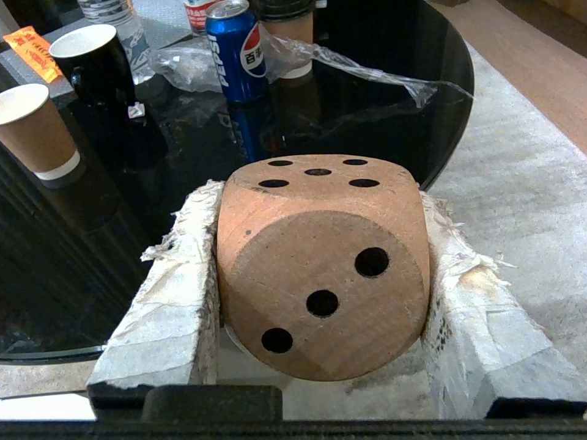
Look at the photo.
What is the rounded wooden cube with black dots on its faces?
A large wooden die
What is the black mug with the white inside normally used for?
Holding drinks
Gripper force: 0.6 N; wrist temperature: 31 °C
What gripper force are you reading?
0.6 N
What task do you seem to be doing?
You seem to be gripping a large wooden die to move it near a table.
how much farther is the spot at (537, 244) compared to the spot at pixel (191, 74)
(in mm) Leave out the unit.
283
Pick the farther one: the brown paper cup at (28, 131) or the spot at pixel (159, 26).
spot at pixel (159, 26)
